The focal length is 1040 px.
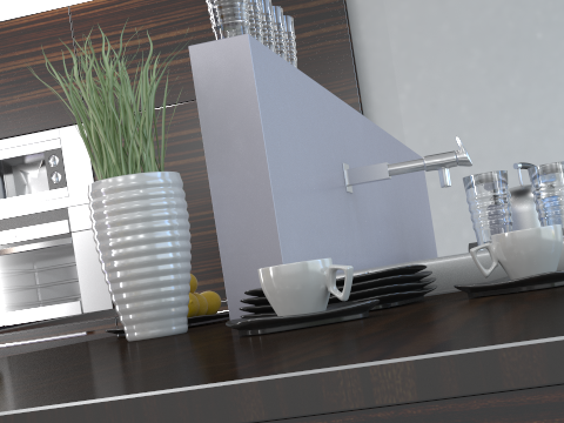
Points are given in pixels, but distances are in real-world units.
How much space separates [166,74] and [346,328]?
4485mm

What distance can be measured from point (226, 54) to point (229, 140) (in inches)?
5.3

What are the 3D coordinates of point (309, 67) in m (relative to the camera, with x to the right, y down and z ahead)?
(0.13, -0.69, 5.07)

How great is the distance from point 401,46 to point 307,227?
3347 mm

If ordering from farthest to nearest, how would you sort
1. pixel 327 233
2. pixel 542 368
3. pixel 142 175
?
pixel 327 233 > pixel 142 175 > pixel 542 368

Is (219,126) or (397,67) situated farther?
(397,67)

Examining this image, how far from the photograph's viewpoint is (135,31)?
17.4ft

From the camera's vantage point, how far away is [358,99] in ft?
16.4

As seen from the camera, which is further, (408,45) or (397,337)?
(408,45)

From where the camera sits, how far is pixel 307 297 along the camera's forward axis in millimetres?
1054

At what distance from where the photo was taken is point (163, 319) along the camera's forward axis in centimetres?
157

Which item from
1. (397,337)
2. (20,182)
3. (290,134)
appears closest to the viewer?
(397,337)

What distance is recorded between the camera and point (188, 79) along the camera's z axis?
522 centimetres

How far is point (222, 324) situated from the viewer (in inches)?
69.2

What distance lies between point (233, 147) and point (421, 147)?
342 centimetres

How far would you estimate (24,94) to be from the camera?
214 inches

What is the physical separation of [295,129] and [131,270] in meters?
0.45

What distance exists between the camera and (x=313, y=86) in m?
2.07

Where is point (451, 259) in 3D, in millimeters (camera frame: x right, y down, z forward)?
(254, 71, 1553)

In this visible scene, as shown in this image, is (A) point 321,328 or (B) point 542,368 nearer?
(B) point 542,368

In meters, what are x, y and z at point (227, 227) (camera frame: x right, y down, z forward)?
(-0.09, 0.03, 1.64)

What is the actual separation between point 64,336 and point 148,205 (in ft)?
12.8

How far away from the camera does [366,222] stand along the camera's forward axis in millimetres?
2400
